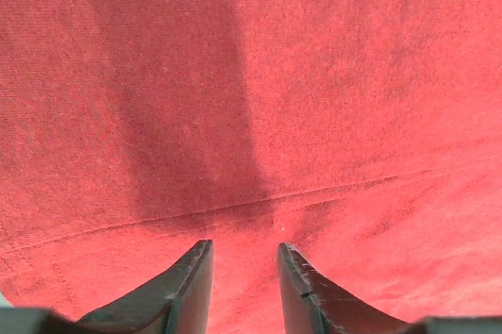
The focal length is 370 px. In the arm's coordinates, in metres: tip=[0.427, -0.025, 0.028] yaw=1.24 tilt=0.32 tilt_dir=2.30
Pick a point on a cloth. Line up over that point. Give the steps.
Cloth: pixel (324, 114)
Going straight down, the gripper lands at: (240, 230)
Gap right in the picture ≈ 0.030 m
Gap up in the picture ≈ 0.052 m
Picture right, in the arm's axes = (cos(yaw), sin(yaw)) = (cos(1.24), sin(1.24)) = (0.325, 0.946)
Picture up, in the arm's axes = (-sin(yaw), cos(yaw)) = (-0.946, 0.325)
Move = gap right * picture right + gap up * picture up = 0.030 * (0.325, 0.946) + 0.052 * (-0.946, 0.325) = (-0.039, 0.045) m
New position = tip + move = (0.427, -0.025) + (-0.039, 0.045) = (0.388, 0.020) m
Length of the move = sqrt((-0.039)^2 + 0.045^2) = 0.060 m
Lined up before moving (within 0.02 m)? 0.060 >= 0.02, so no
